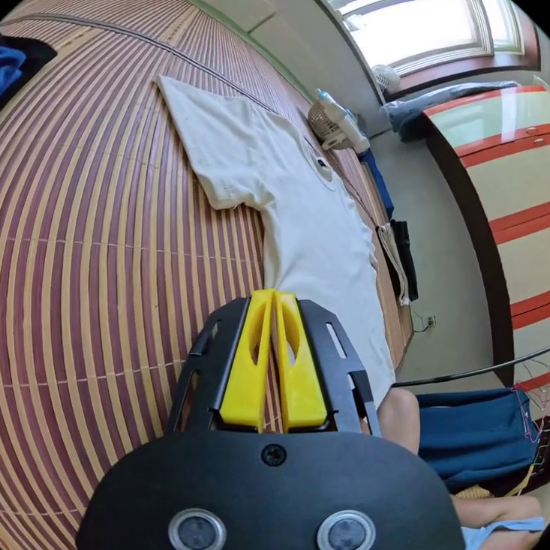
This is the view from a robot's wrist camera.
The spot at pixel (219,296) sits 0.172 m from the camera.
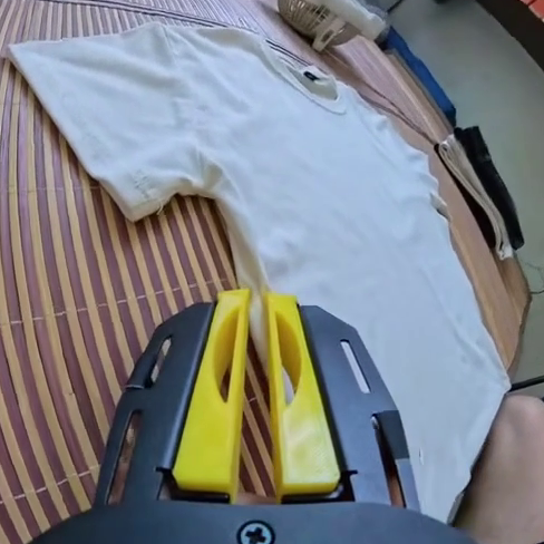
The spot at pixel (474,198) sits 0.904 m from the camera.
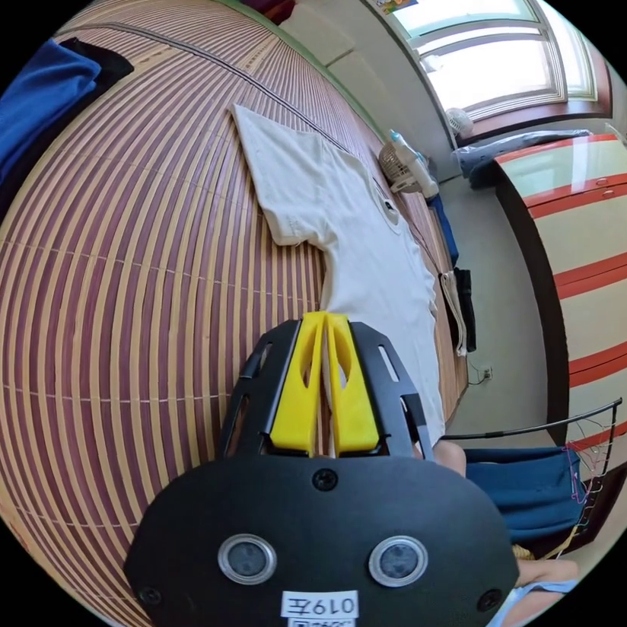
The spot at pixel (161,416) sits 0.097 m from the camera.
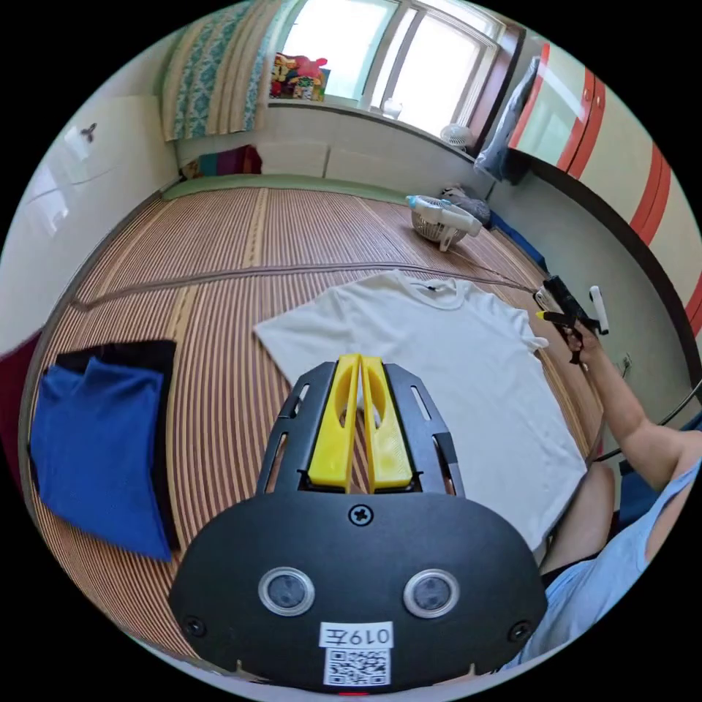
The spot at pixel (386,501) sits 0.049 m from the camera.
